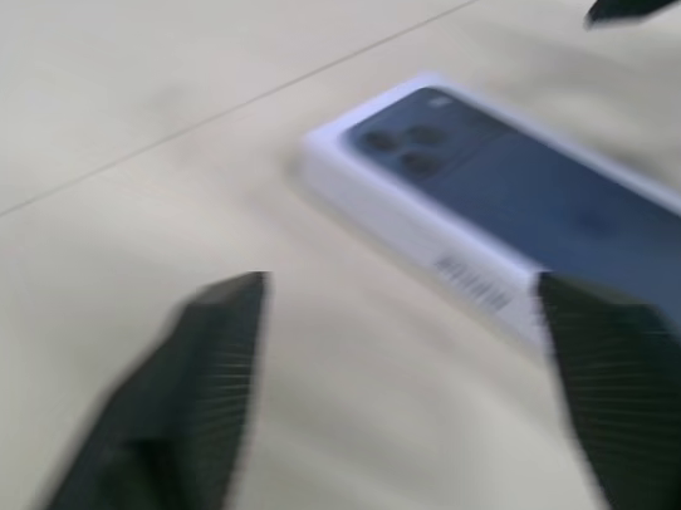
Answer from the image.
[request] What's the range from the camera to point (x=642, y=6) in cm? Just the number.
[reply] 21.2
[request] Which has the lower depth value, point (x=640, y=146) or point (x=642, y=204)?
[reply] point (x=642, y=204)
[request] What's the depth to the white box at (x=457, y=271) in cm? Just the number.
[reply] 17.7
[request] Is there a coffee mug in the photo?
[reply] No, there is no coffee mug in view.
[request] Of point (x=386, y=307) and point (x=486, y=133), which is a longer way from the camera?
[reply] point (x=486, y=133)
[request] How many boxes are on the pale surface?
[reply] There is one box.
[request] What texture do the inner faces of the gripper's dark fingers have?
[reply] They have a ribbed texture with fine parallel ridges.
